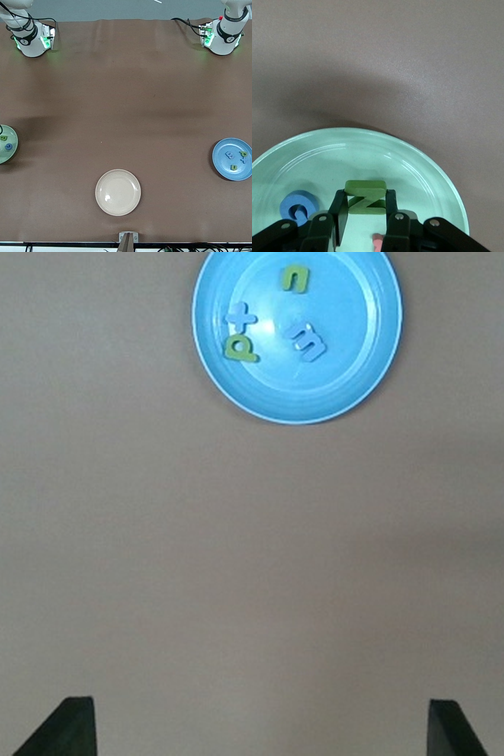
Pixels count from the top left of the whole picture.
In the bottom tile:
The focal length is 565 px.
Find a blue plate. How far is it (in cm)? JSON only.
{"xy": [350, 265], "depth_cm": 53.3}
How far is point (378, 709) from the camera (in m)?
0.651
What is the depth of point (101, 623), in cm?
64.4
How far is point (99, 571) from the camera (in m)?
0.629
